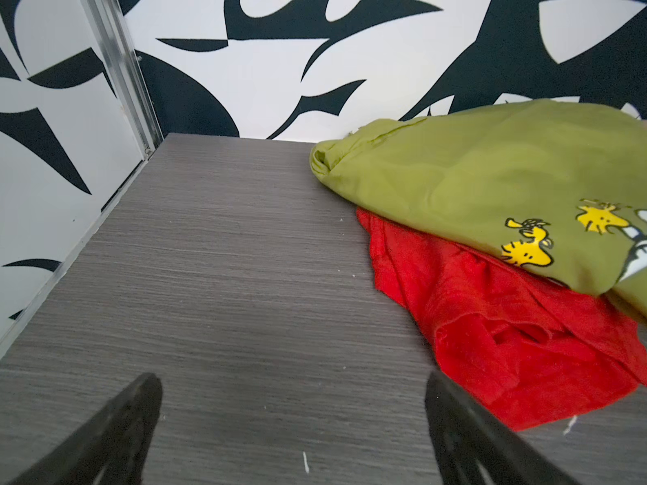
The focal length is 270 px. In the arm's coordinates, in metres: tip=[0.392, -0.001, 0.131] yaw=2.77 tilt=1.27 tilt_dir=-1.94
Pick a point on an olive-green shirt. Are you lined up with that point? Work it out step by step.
Olive-green shirt: pixel (481, 178)
Going straight down, the gripper lands at: (286, 460)
Error right in the image ~ 0.185 m
Error up in the image ~ 0.187 m
Image right, in the arm's axes = (cos(yaw), sin(yaw)) = (cos(2.77), sin(2.77)) = (-0.932, 0.363)
Image up, in the arm's axes = (-sin(yaw), cos(yaw)) = (-0.363, -0.932)
Move = error right * image right + error up * image up = 0.185 * (-0.932, 0.363) + 0.187 * (-0.363, -0.932) = (-0.240, -0.107) m
New position = tip + move = (0.392, -0.001) + (-0.240, -0.107) = (0.152, -0.108) m
Distance to move = sqrt((-0.240)**2 + (-0.107)**2) = 0.263 m
Lined up (within 0.02 m)? 0.263 >= 0.02, so no
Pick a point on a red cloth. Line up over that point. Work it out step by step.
Red cloth: pixel (477, 353)
Going straight down, the gripper lands at: (286, 460)
Error right in the image ~ 0.136 m
Error up in the image ~ 0.053 m
Image right, in the arm's axes = (cos(yaw), sin(yaw)) = (cos(2.77), sin(2.77)) = (-0.932, 0.363)
Image up, in the arm's axes = (-sin(yaw), cos(yaw)) = (-0.363, -0.932)
Move = error right * image right + error up * image up = 0.136 * (-0.932, 0.363) + 0.053 * (-0.363, -0.932) = (-0.146, 0.000) m
New position = tip + move = (0.392, -0.001) + (-0.146, 0.000) = (0.246, -0.001) m
Distance to move = sqrt((-0.146)**2 + 0.000**2) = 0.146 m
Lined up before moving (within 0.02 m)? 0.146 >= 0.02, so no
